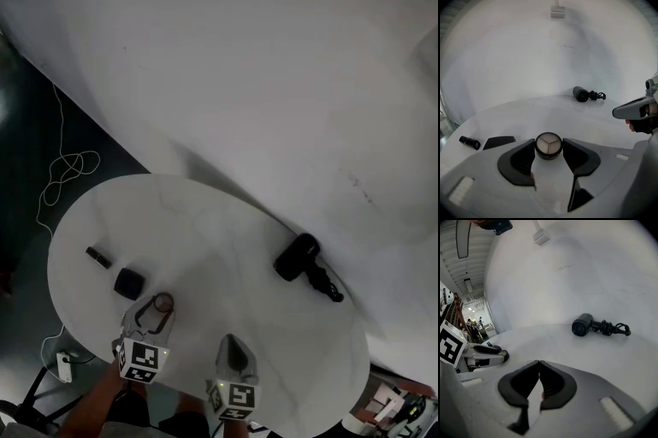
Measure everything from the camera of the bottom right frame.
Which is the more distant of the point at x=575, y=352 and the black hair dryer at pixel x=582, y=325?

The black hair dryer at pixel x=582, y=325

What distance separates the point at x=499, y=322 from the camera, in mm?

1618 mm

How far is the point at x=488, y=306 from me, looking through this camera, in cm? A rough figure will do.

191 cm

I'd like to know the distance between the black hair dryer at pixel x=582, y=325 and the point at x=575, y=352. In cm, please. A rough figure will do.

10 cm

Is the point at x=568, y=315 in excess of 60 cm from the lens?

No

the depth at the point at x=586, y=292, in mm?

260 mm

